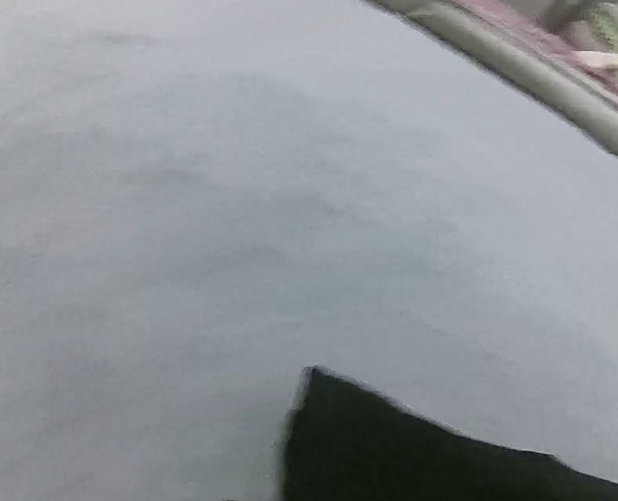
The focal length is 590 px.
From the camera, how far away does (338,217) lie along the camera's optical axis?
13.30 inches

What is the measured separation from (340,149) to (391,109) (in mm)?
151

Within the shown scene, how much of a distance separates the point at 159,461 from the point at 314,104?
34.3 cm

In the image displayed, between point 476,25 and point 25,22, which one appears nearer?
point 25,22

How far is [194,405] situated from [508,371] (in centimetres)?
17.5

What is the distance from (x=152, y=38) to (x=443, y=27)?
69.5cm

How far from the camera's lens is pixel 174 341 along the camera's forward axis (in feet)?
0.704

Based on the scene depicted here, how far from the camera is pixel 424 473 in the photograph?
0.191 metres

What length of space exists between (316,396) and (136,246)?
0.102 m

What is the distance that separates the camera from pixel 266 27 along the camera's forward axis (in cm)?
58.5

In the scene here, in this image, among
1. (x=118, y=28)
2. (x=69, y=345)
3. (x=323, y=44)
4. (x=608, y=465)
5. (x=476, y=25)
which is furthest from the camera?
(x=476, y=25)

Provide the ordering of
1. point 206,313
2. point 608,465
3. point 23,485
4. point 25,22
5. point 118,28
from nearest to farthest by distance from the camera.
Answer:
point 23,485 < point 206,313 < point 608,465 < point 25,22 < point 118,28

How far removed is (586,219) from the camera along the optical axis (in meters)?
0.575

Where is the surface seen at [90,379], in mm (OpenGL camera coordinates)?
(-75, -41, -186)

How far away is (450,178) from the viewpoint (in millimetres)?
467

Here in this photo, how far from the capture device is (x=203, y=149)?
1.091 feet

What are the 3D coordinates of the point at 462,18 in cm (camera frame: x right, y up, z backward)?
(25.9, 43.2, -97.9)

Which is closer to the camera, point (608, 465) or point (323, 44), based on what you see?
point (608, 465)

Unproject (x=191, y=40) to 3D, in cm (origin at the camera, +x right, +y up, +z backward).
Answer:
(-10.2, 18.0, -46.8)

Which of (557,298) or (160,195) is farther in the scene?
(557,298)

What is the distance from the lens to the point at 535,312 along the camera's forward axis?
0.357 m

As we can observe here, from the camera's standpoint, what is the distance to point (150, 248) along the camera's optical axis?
0.818 feet

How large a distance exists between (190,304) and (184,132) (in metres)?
0.142
